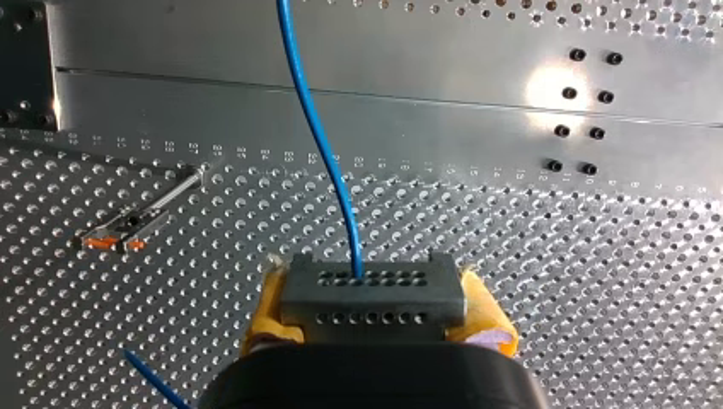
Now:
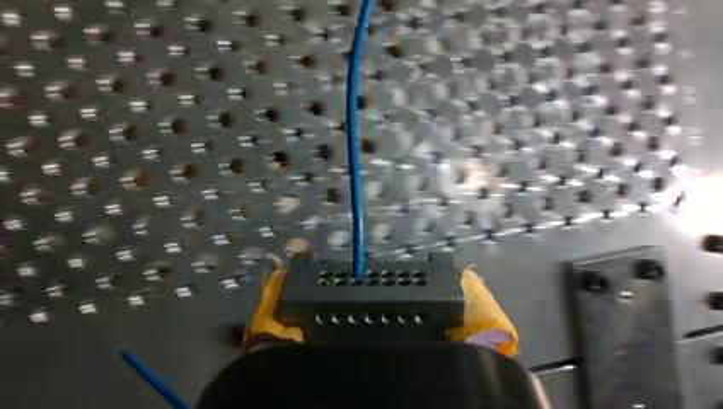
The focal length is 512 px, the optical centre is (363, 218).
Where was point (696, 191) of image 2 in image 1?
out of view
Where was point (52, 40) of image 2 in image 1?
out of view
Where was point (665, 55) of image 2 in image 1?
out of view
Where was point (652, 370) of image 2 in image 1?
out of view
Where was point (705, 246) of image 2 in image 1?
out of view
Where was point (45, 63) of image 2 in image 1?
out of view
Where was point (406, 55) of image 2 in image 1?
out of view
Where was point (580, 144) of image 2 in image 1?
out of view
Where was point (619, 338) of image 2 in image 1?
out of view
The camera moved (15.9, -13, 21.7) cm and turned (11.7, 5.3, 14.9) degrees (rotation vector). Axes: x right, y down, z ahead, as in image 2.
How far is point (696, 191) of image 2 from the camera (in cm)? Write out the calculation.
In image 1: out of view, so can't triangulate
Depth by eye ≈ 25.8 cm
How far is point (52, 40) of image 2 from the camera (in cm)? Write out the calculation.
In image 1: out of view, so can't triangulate
Depth by eye ≈ 20.7 cm
